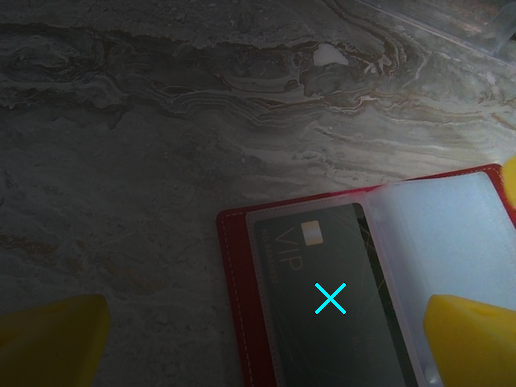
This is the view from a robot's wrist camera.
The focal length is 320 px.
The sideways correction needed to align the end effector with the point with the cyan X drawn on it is 2.9 cm right.
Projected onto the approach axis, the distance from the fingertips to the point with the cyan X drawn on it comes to 3.8 cm.
